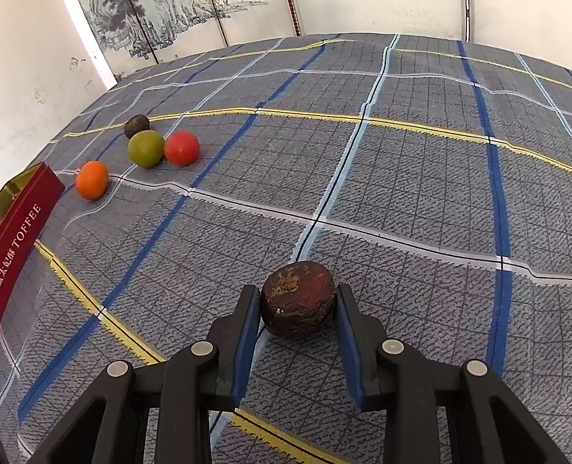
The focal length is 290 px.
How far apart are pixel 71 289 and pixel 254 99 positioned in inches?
10.11

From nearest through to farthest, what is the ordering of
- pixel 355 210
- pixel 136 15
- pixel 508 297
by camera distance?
1. pixel 508 297
2. pixel 355 210
3. pixel 136 15

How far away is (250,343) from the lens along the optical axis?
0.286ft

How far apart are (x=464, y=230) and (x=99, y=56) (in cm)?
209.4

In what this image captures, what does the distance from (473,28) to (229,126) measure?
2.329 ft

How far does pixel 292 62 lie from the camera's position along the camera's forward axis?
34.2 cm

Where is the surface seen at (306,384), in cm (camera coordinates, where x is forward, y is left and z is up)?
(10.8, -0.8, -6.4)

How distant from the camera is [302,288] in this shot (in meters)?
0.11

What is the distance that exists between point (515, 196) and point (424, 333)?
10.8cm

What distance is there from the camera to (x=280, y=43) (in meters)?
0.43

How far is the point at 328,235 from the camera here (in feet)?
0.50

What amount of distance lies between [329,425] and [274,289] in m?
0.06

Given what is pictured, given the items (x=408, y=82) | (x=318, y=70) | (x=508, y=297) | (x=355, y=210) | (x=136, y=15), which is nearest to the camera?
(x=508, y=297)

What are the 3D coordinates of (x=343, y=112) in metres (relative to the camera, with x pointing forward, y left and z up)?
(0.228, -0.049, 0.103)

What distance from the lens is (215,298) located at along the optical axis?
0.474ft

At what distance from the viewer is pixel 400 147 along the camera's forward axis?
0.18 m

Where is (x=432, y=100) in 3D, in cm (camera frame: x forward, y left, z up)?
(21.5, -13.2, 11.8)

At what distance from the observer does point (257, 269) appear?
150 millimetres

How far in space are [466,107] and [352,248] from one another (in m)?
0.18

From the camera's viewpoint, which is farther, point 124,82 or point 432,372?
point 124,82

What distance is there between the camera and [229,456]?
0.09 meters

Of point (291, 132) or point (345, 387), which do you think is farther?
point (291, 132)

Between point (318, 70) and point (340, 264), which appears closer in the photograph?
point (340, 264)
